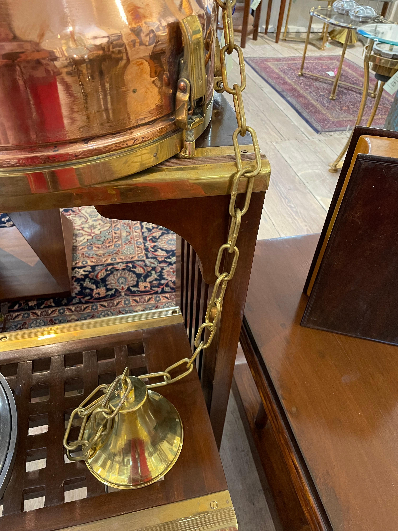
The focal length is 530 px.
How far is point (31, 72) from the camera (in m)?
0.484
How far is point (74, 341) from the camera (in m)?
0.782
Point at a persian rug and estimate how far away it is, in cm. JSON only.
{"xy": [320, 90], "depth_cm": 226.1}
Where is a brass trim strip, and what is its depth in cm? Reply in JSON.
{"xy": [146, 184], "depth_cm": 55.1}
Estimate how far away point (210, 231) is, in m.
0.614
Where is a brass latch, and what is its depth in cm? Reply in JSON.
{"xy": [191, 83], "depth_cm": 53.2}
